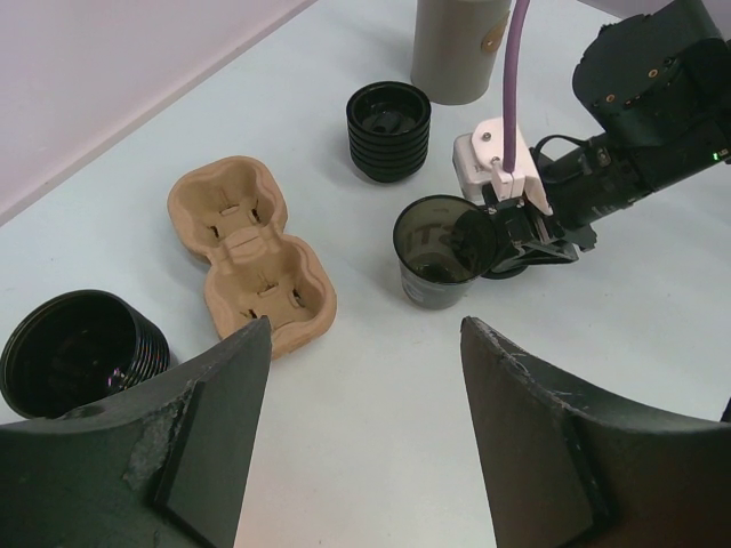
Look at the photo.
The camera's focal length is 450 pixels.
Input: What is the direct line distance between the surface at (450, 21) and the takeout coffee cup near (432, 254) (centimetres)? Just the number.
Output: 26.1
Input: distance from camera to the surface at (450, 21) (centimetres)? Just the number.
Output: 48.1
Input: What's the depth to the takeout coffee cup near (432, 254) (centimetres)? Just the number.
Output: 43.6
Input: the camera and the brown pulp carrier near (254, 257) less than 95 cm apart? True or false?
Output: True.
